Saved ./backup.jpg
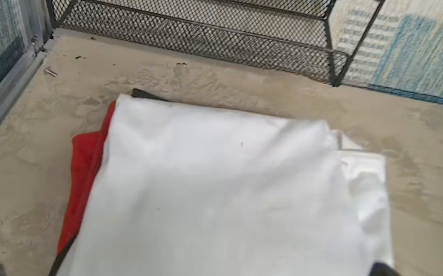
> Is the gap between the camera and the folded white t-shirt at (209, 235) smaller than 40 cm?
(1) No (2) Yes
2
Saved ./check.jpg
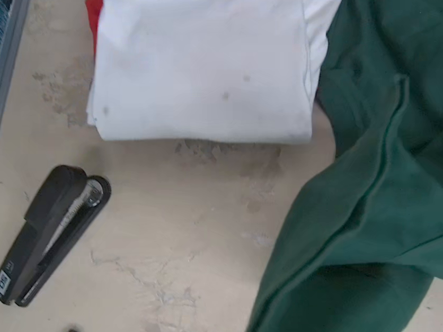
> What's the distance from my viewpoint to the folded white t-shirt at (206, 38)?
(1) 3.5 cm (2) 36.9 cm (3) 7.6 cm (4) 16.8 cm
2
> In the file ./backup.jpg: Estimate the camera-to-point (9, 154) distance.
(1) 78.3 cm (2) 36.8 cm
2
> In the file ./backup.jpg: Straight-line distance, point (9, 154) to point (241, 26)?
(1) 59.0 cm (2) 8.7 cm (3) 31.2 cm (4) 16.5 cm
3
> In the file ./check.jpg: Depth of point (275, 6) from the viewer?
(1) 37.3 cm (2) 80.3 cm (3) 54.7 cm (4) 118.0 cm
1
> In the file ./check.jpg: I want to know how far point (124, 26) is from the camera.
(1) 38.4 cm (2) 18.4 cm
1
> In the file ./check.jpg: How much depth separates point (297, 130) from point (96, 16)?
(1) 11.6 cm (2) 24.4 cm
1
